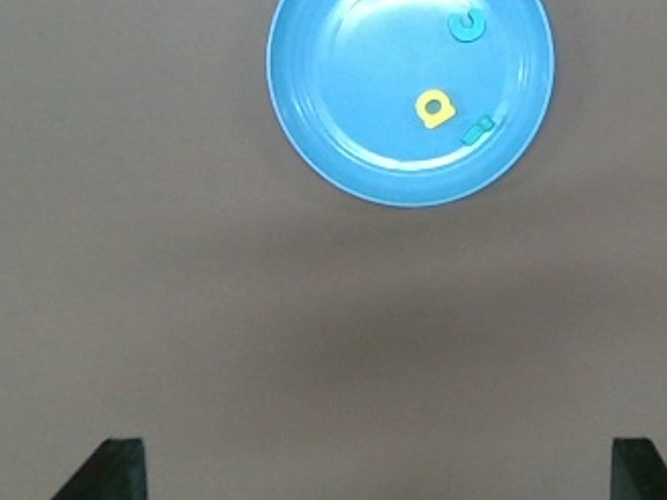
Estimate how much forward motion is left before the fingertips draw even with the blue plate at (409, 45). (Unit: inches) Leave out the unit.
15.9

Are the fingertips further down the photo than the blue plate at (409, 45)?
yes

